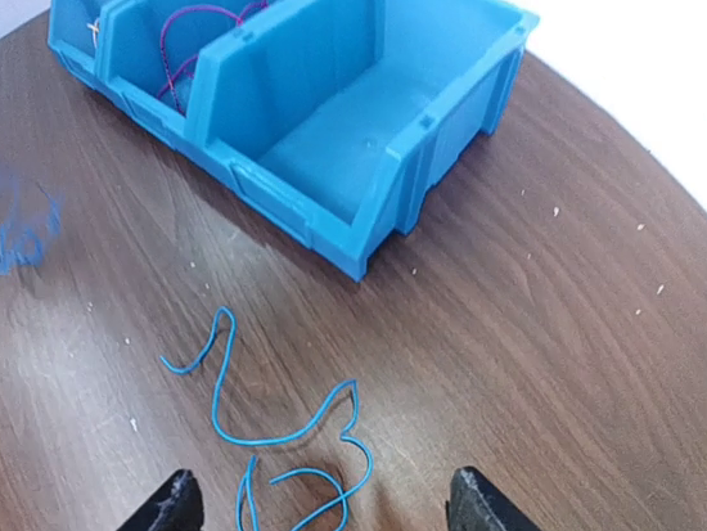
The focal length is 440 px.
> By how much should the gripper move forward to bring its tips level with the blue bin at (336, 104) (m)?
0.344
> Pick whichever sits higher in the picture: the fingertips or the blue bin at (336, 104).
the blue bin at (336, 104)
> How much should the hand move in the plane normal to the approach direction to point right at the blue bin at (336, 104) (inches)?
right 0.5, up 2.6
